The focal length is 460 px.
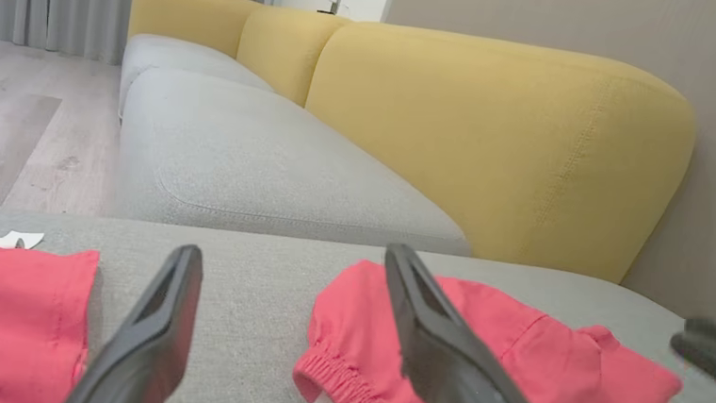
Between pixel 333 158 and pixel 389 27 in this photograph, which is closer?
pixel 333 158

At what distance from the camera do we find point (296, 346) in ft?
0.949

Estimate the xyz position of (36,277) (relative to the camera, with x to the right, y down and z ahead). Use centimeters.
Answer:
(-17.1, 4.0, 22.1)

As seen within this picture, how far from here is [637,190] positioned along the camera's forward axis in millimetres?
840

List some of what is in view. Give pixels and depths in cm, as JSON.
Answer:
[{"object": "red shorts", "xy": [556, 389], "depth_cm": 29.6}]

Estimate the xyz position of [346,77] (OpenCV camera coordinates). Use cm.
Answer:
(-3.9, -38.0, 144.9)

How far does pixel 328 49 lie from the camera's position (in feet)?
5.260

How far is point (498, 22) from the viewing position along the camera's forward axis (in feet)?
4.533

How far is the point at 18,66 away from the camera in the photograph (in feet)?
7.402

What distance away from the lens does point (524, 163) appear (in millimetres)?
826

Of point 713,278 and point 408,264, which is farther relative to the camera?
point 713,278

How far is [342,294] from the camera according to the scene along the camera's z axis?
29.9cm

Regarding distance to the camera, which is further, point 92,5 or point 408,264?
point 92,5

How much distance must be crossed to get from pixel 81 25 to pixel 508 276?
3407 millimetres

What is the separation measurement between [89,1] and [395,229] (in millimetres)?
3203

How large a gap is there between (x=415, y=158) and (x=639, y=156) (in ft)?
1.374

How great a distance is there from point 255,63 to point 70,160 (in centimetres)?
111.5

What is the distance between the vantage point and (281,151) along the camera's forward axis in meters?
0.811
